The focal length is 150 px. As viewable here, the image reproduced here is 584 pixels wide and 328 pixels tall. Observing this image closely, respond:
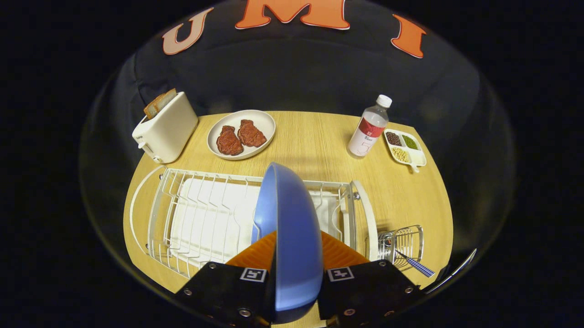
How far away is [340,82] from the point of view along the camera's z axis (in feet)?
1.33

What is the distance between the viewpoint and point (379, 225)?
0.873 ft

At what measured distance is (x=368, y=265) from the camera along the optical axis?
0.06 metres

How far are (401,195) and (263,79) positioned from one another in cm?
57.9

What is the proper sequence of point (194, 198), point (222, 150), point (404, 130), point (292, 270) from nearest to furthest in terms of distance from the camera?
point (292, 270) < point (194, 198) < point (222, 150) < point (404, 130)

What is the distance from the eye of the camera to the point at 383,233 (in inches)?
8.27

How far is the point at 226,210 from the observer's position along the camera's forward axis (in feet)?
0.86

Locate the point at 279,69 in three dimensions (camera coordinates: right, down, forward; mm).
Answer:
(-53, -372, 374)

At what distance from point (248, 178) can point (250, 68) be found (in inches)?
16.83

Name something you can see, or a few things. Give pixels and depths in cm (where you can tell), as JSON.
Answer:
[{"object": "white dish rack", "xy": [200, 218], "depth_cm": 24.8}, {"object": "wire basket", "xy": [404, 243]}, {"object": "blue plate", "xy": [289, 237]}, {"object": "spoon", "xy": [413, 263]}]

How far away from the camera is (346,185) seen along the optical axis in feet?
0.79

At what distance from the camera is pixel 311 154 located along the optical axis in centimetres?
36.5

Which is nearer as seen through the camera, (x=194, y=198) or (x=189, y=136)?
(x=194, y=198)

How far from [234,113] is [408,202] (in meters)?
0.57

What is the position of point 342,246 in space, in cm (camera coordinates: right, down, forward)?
(3.6, 6.8, 9.7)

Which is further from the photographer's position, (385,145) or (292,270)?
(385,145)

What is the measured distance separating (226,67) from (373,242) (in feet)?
2.08

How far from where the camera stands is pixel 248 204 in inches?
10.71
